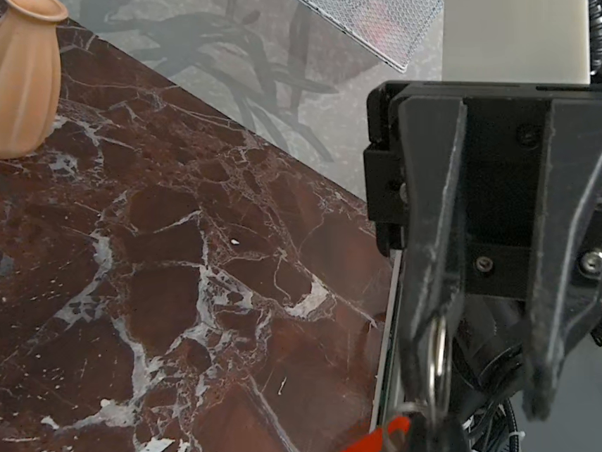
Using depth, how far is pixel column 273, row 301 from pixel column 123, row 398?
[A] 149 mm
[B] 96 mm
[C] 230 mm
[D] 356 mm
[A] 149 mm
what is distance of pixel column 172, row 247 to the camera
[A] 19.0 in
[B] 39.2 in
[A] 19.0 in
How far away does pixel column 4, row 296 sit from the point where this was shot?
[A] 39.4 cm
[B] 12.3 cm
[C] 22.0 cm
[A] 39.4 cm
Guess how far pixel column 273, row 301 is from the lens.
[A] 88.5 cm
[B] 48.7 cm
[B] 48.7 cm
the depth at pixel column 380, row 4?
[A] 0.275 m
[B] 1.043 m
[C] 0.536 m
[C] 0.536 m
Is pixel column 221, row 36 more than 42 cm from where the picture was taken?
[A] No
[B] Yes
[B] Yes
